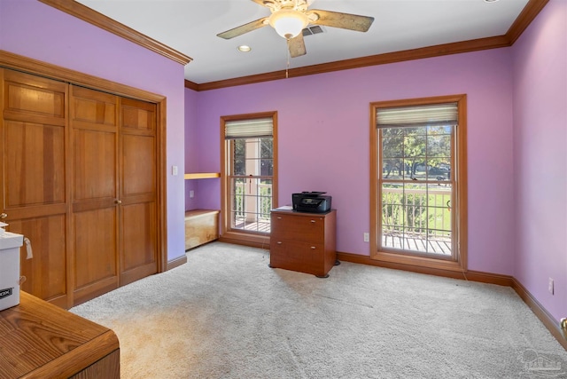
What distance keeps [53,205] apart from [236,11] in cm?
231

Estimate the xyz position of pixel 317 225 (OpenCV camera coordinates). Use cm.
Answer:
(40, 41, 339)

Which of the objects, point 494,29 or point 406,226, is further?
point 406,226

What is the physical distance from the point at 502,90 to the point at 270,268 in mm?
3242

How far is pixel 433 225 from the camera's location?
3.65 meters

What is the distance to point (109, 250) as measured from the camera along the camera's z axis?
9.62 feet

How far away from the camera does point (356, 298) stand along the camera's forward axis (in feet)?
9.18

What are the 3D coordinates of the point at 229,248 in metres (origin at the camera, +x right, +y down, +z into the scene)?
(-0.84, 0.91, 4.52)

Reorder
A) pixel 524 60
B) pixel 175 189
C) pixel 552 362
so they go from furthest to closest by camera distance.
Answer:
pixel 175 189
pixel 524 60
pixel 552 362

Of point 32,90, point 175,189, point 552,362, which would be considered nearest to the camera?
point 552,362

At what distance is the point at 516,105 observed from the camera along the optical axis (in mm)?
2932

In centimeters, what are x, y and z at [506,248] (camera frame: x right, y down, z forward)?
(239, 64, 313)

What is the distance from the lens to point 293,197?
367 cm

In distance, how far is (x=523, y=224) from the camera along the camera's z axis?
9.30ft

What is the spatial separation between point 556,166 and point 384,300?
1.73 meters

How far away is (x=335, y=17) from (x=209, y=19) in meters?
1.34

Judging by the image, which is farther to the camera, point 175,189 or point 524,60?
point 175,189

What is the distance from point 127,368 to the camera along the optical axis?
5.87ft

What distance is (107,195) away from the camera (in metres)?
2.89

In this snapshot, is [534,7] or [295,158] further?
[295,158]

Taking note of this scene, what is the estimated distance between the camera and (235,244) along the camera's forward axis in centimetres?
471

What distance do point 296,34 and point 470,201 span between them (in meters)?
2.64

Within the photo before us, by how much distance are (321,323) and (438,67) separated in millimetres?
3053
